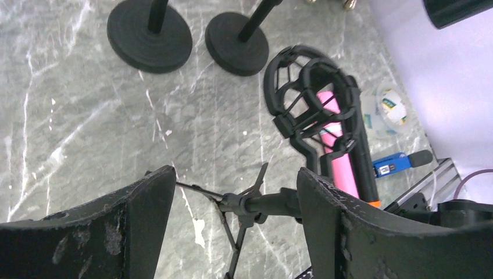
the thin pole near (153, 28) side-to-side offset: left: 11.6 cm
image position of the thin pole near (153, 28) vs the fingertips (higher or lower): higher
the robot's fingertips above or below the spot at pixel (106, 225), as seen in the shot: above
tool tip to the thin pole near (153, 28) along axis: 23.4 cm
